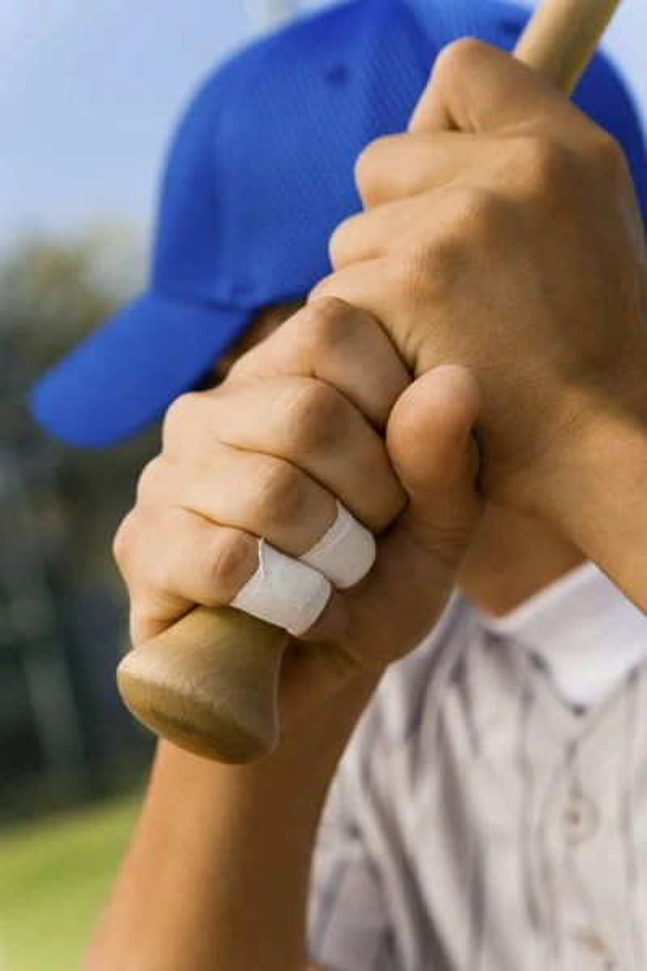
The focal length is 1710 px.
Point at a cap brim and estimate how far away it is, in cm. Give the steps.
Pixel: (131, 369)
Opposite edges: (42, 426), (251, 311)
Size in the image = sqrt((251 - 42)**2 + (426 - 311)**2) = 239 px
Physical size ~ 8.5 cm
Depth = focal length * physical size / size in the image = 1710 * 8.5 / 239 = 60.8 cm
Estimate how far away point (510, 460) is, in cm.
40.3
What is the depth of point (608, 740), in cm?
56.2
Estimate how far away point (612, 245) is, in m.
0.40
